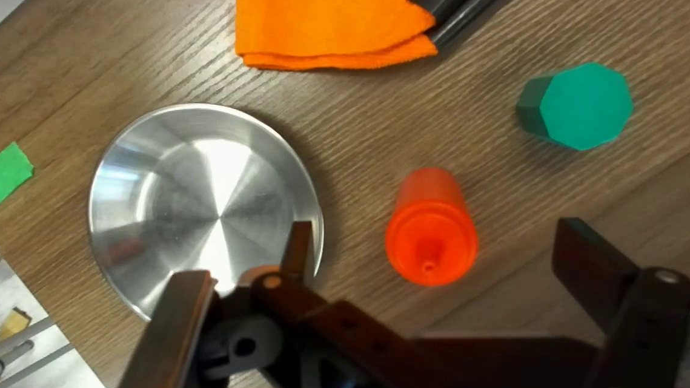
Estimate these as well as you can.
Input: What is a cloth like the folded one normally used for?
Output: It is normally used for wiping or cleaning surfaces.
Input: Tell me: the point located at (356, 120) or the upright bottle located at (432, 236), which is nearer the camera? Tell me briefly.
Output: The upright bottle, it seems.
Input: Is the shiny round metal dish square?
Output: No, it's round.
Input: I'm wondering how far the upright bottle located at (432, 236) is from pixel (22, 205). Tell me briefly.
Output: It's about 272 millimetres.
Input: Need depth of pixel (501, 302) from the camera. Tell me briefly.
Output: About 265 millimetres.
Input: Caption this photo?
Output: Robot gripper above a tabletop with assorted objects
